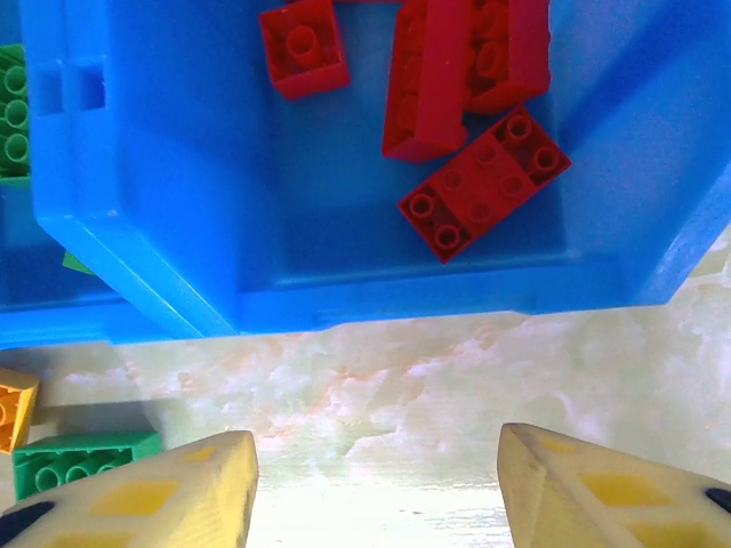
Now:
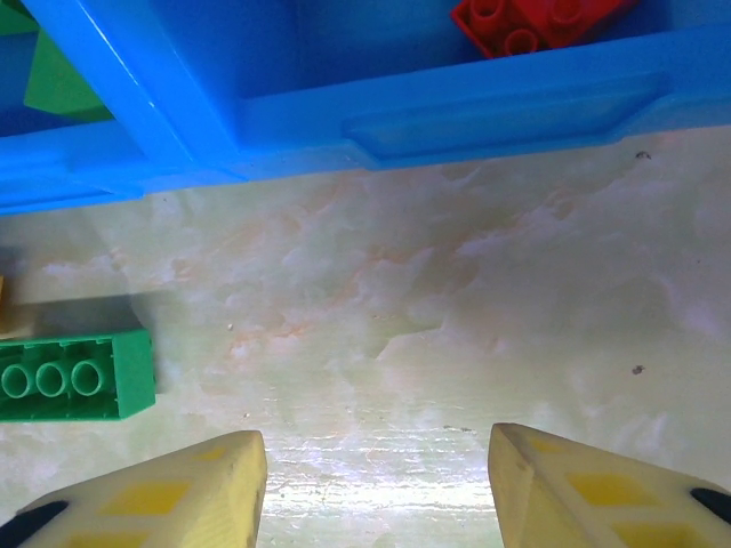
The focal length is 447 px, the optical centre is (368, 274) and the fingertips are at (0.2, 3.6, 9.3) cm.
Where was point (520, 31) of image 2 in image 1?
[446, 226]
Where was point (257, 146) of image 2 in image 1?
[253, 323]
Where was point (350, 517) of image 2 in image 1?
out of view
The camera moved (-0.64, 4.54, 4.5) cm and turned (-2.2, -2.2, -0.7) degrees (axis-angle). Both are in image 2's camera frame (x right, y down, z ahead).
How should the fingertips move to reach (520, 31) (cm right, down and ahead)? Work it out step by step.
In image 1: (446, 226)
Lens distortion: small
Corrected for the turn = (446, 226) rotated by (2.2, 2.2, 0.7) degrees = (465, 209)
Disparity in y = 209 − 31 = 178 px
Pixels from centre = 209 − 274 = -65 px
Depth = (focal length × move down − pixels from centre × move ahead) ÷ disparity = (447 × 4.54 − (-65) × 4.5) ÷ 178 = (2029.38 − (-292.5)) ÷ 178 = 2321.88 ÷ 178 = 13.0 cm
Right of the camera ≈ 4.5 cm
Down from the camera ≈ -7.2 cm
From the fingertips = (right, down, depth) − fingertips = (4.5, -7.2, 13.0) − (0.2, 3.6, 9.3) = (4.3, -10.8, 3.7) cm
If I closed now, would that point be between the fingertips? no
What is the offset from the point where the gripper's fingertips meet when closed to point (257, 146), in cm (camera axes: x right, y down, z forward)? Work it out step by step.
In image 1: (253, 323)
Lens distortion: small
Corrected for the turn = (253, 323) rotated by (2.2, 2.2, 0.7) degrees = (271, 304)
Disparity in y = 304 − 146 = 158 px
Pixels from centre = 304 − 274 = 30 px
Depth = (focal length × move down − pixels from centre × move ahead) ÷ disparity = (447 × 4.54 − 30 × 4.5) ÷ 158 = (2029.38 − 135) ÷ 158 = 1894.38 ÷ 158 = 12.0 cm
Right of the camera = (x − centre x) × depth ÷ focal length = (257 − 368) × 12.0 ÷ 447 = -3.0 cm
Down from the camera = (y − centre y) × depth ÷ focal length = (146 − 274) × 12.0 ÷ 447 = -3.4 cm
From the fingertips = (right, down, depth) − fingertips = (-3.0, -3.4, 12.0) − (0.2, 3.6, 9.3) = (-3.2, -7.0, 2.7) cm
If I closed now, would that point be between the fingertips? no
